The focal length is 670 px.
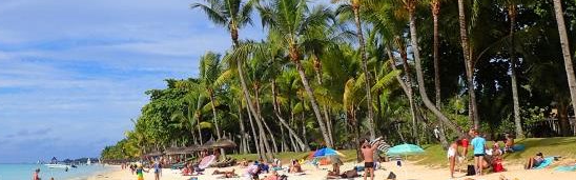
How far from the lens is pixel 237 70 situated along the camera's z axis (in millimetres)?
39639

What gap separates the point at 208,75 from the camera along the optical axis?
5418 centimetres

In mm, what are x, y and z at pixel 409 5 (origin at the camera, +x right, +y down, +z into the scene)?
(4168, -2906, 23701)

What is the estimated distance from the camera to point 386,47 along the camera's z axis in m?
35.3

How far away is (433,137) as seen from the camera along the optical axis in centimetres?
4585

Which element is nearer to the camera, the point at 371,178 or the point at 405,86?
the point at 371,178

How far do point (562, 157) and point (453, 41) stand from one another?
1143 centimetres

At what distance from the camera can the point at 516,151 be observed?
69.6ft

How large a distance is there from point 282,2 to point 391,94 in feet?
34.3

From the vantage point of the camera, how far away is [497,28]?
28.9 m

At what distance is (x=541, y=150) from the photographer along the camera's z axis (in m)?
20.4

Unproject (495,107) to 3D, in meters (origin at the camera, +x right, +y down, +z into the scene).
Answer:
(9.60, 0.84, 32.18)

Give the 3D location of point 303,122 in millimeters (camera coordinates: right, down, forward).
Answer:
(1148, 2521, 51908)

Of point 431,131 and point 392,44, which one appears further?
point 431,131

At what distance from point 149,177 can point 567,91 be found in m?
26.5

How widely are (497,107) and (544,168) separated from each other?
48.3ft

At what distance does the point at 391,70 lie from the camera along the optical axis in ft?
122

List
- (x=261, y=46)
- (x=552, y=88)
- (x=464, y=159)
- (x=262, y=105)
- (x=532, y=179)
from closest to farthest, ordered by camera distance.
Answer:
(x=532, y=179) → (x=464, y=159) → (x=552, y=88) → (x=261, y=46) → (x=262, y=105)

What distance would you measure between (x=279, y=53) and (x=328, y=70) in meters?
4.13

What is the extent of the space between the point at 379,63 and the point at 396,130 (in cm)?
2375

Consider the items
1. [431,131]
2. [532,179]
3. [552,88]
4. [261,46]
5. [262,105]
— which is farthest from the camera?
[262,105]

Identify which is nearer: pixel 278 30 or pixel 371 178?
pixel 371 178

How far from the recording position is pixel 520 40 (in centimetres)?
2698
